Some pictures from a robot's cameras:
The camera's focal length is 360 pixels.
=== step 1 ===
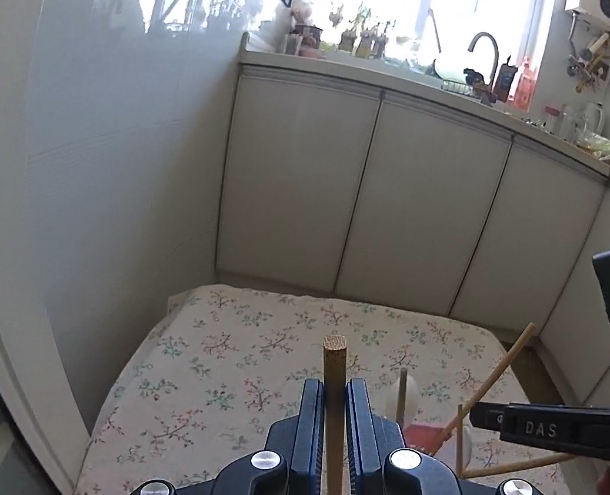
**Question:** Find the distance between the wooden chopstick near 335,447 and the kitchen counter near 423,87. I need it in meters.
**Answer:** 0.979 m

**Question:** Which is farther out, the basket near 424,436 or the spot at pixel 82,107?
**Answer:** the spot at pixel 82,107

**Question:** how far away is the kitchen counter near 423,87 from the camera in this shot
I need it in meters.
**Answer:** 0.889 m

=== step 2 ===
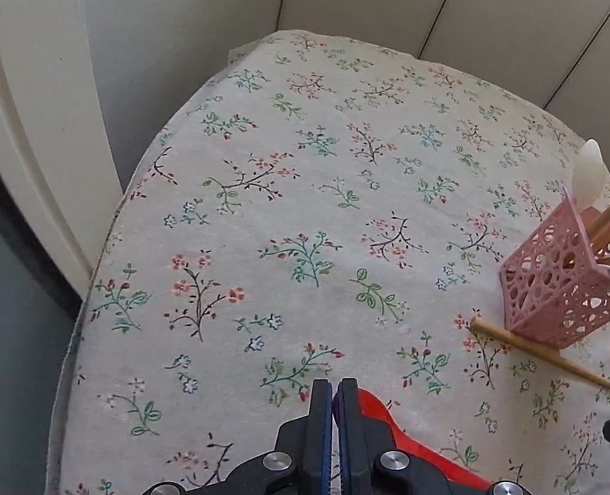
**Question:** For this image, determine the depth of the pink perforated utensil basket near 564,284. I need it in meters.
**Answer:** 0.197 m

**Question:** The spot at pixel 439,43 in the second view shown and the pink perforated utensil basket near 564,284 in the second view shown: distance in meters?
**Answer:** 0.876 m

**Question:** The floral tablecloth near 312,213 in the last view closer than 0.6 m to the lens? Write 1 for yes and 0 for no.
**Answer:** 1

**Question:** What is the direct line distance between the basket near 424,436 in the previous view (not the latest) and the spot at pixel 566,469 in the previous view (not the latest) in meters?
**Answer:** 0.812 m

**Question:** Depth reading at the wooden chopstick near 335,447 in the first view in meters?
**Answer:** 0.114 m

